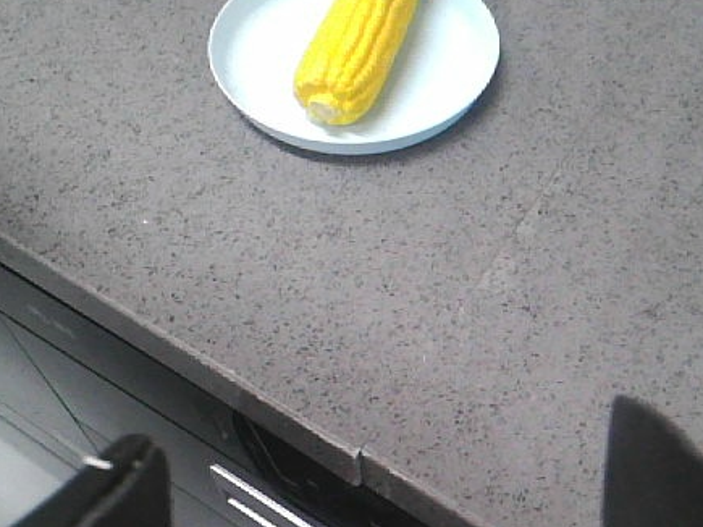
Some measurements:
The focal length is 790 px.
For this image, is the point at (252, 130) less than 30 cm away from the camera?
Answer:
Nope
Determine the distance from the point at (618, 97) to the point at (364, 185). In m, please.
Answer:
0.175 m
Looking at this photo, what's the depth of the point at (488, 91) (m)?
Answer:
0.505 m
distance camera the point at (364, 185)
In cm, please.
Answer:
46.1 cm
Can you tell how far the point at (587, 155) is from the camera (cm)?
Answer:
47.0 cm
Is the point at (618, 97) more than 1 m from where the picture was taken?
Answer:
Nope
